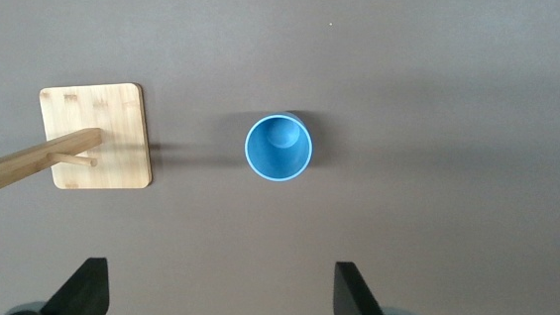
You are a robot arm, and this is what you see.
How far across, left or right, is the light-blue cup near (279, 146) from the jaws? Right 5.7 centimetres
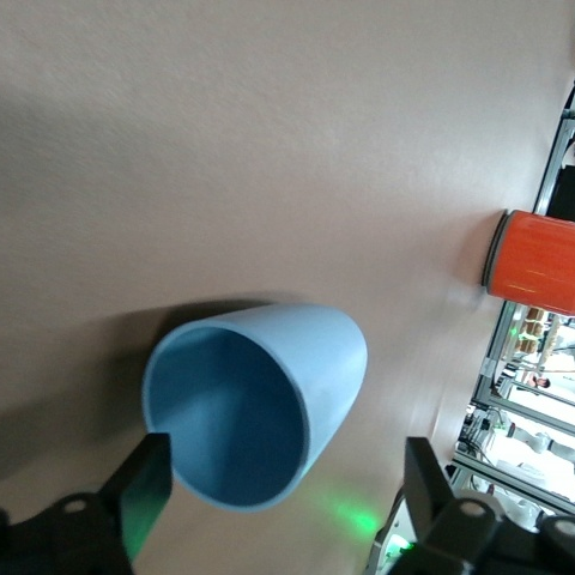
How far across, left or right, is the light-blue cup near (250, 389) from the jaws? Left 2.4 centimetres
